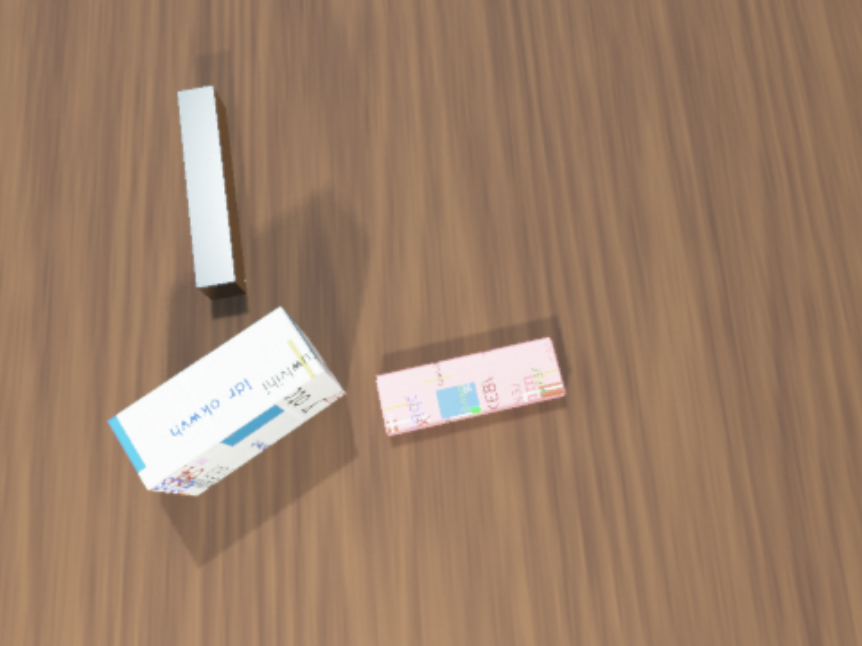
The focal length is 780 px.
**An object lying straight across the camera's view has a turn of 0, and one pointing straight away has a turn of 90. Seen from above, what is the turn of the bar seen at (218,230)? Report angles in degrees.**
80

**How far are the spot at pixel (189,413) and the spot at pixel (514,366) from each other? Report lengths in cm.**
14.4

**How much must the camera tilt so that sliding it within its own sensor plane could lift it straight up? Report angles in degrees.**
75

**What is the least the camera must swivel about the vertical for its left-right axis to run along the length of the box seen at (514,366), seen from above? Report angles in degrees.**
12

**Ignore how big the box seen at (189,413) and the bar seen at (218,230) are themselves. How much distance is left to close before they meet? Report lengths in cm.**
3.7

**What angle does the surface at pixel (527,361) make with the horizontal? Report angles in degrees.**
0

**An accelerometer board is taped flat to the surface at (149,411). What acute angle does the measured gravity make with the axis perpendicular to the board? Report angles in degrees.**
0

